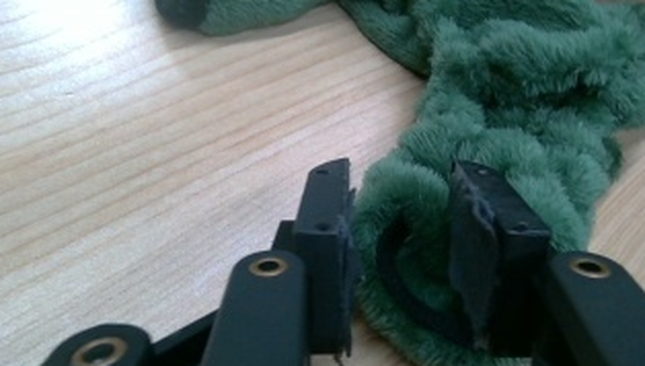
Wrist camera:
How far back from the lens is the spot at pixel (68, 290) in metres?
0.097 m
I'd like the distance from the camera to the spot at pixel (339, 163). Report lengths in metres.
0.100 m
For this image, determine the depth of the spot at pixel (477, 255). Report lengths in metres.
0.079 m
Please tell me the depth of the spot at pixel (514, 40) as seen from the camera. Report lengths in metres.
0.130 m
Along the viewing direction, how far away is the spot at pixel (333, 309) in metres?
0.074 m
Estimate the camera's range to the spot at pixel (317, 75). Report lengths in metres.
0.150 m
